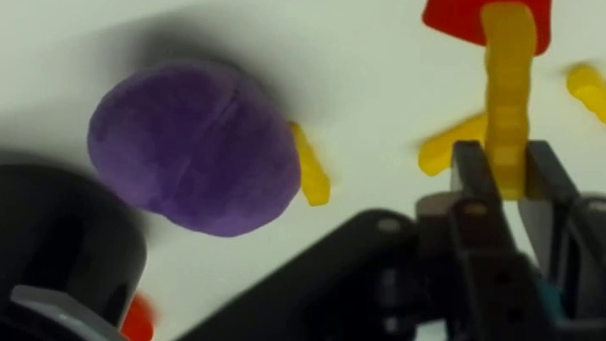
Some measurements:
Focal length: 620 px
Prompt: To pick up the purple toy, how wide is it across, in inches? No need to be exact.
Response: Width-wise, the purple toy comes in at 3 inches.

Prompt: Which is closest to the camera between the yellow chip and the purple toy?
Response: For the yellow chip versus the purple toy, closer to the camera is the yellow chip.

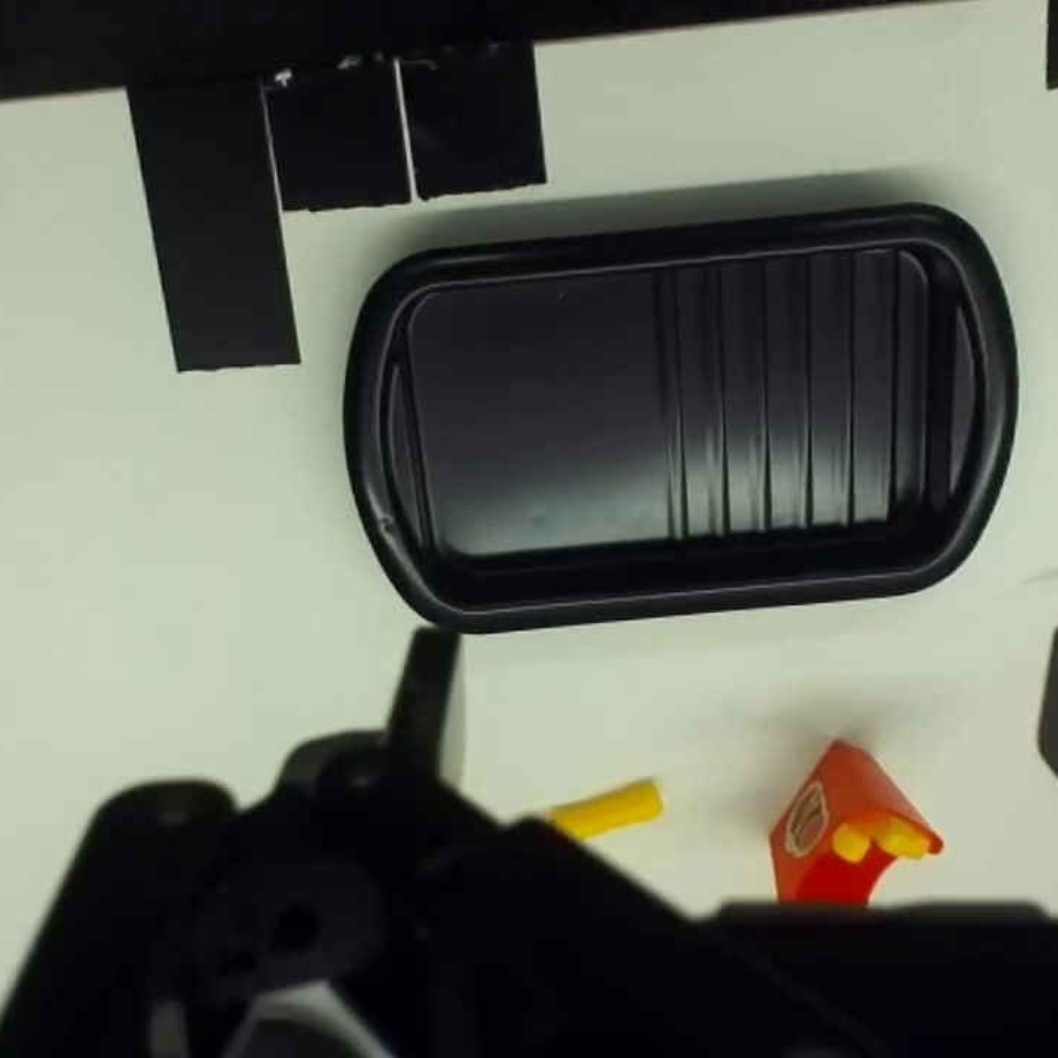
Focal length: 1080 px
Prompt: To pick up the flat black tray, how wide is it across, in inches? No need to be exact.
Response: Width-wise, the flat black tray comes in at 6 inches.

